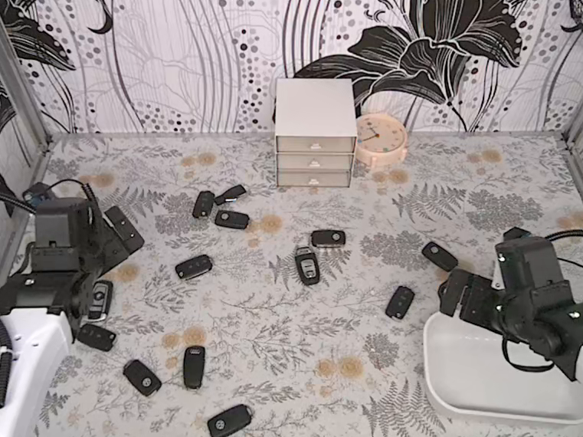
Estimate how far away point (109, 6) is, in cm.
103.4
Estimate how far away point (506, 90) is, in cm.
119.6
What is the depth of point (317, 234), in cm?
107.5
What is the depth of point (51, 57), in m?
1.10
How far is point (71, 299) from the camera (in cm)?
57.9
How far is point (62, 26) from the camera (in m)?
1.06
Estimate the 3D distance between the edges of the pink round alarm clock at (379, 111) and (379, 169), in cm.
13.9
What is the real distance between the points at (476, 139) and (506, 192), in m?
0.16
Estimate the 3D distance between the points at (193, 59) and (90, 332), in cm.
55.4
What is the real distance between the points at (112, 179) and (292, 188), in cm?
37.3
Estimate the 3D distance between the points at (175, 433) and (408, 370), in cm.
37.8
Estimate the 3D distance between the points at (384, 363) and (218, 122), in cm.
62.7
